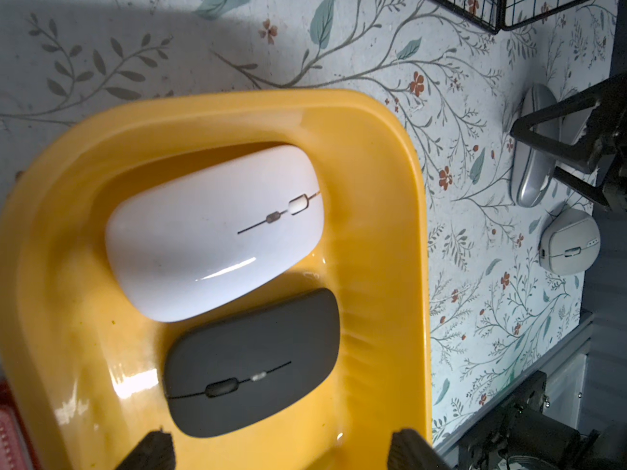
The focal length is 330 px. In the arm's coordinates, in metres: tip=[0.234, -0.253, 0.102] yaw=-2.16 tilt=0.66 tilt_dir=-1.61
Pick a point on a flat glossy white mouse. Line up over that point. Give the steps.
Flat glossy white mouse: pixel (210, 234)
Where the gripper would land: (199, 362)
Offset right in the image ≈ 0.004 m
Offset up in the image ≈ 0.055 m
Image right, in the arm's axes = (cos(yaw), sin(yaw)) = (cos(-2.16), sin(-2.16)) = (-0.556, -0.831)
Image up, in the arm's axes = (-sin(yaw), cos(yaw)) = (0.831, -0.556)
Move = offset right * image right + offset up * image up = 0.004 * (-0.556, -0.831) + 0.055 * (0.831, -0.556) = (0.043, -0.034) m
Target = tip + move = (0.234, -0.253) + (0.043, -0.034) = (0.277, -0.287) m
Distance to move = sqrt(0.043^2 + (-0.034)^2) = 0.055 m
Lined up before the move (within 0.02 m)? 0.055 >= 0.02, so no
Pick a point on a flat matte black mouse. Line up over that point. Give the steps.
Flat matte black mouse: pixel (250, 361)
Where the gripper would land: (199, 362)
Offset right in the image ≈ 0.023 m
Offset up in the image ≈ -0.004 m
Image right, in the arm's axes = (cos(yaw), sin(yaw)) = (cos(-2.16), sin(-2.16)) = (-0.556, -0.831)
Image up, in the arm's axes = (-sin(yaw), cos(yaw)) = (0.831, -0.556)
Move = offset right * image right + offset up * image up = 0.023 * (-0.556, -0.831) + (-0.004) * (0.831, -0.556) = (-0.016, -0.017) m
Target = tip + move = (0.234, -0.253) + (-0.016, -0.017) = (0.218, -0.270) m
Distance to move = sqrt((-0.016)^2 + (-0.017)^2) = 0.023 m
Lined up before the move (within 0.02 m)? 0.023 >= 0.02, so no
